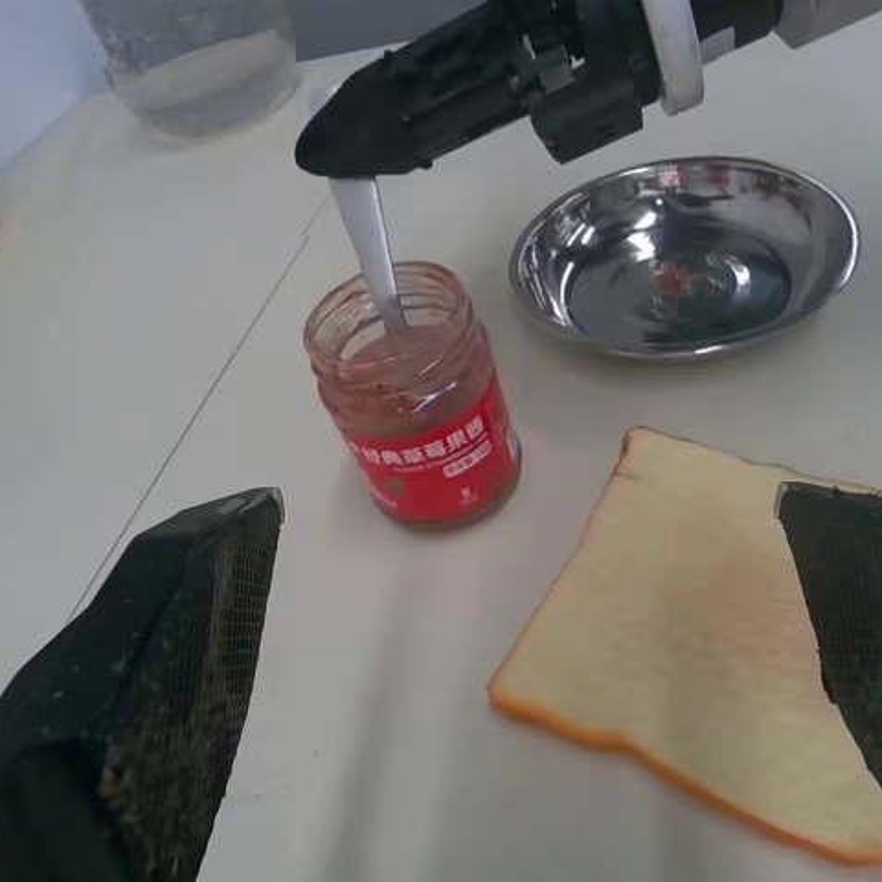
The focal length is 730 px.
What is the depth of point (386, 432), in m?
0.215
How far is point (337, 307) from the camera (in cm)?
22.1
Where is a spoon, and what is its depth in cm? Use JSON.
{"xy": [372, 248], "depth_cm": 22.4}
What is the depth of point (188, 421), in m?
0.331
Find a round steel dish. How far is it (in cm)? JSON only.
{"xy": [688, 248], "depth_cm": 32.1}
